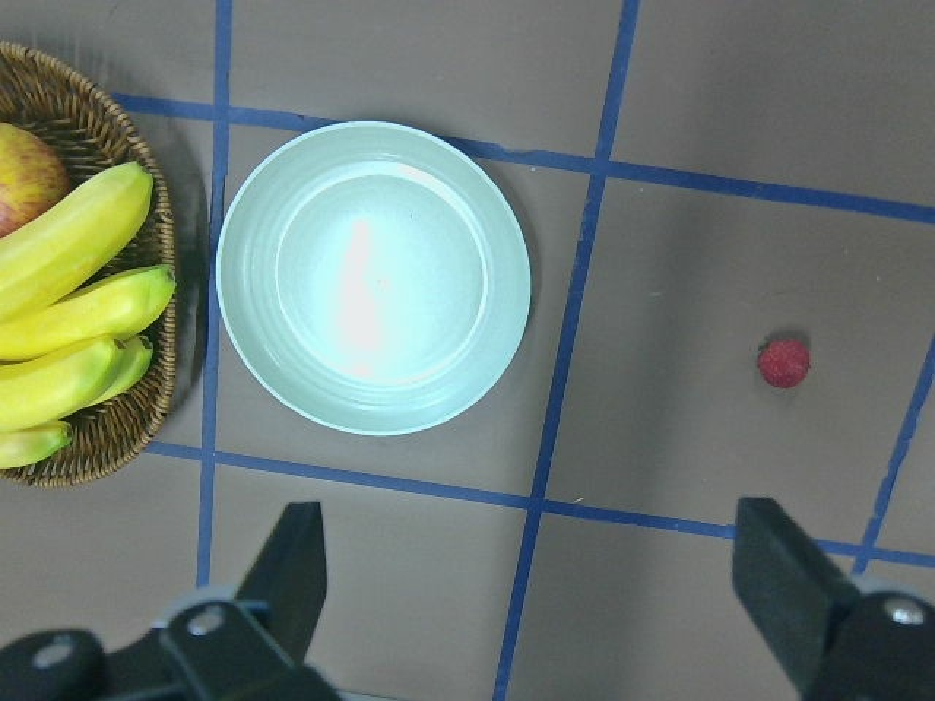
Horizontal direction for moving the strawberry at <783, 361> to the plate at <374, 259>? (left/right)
left
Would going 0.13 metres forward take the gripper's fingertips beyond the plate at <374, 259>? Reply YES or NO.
NO
